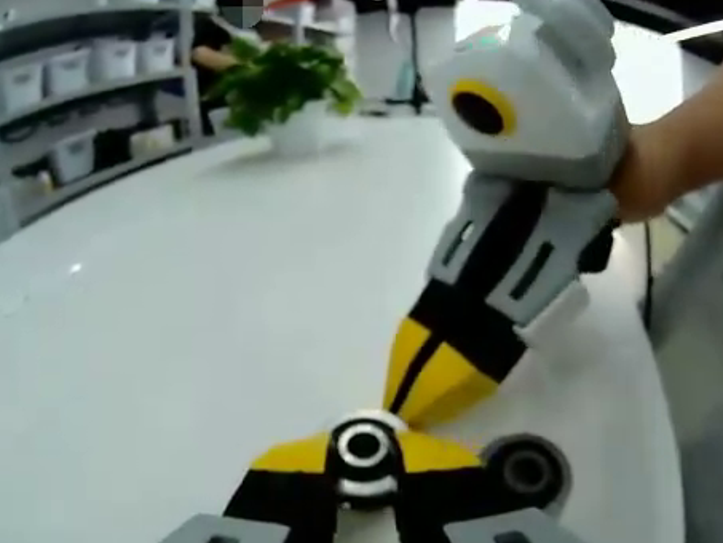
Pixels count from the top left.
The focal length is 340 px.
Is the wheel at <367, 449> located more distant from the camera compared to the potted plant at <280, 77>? no
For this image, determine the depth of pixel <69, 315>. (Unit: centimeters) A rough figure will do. 23cm
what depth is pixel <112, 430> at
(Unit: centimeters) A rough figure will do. 14cm
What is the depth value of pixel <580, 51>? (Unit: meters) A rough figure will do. 0.08m
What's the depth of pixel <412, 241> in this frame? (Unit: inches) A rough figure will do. 12in
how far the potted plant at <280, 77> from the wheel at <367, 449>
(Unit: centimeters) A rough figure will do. 71cm
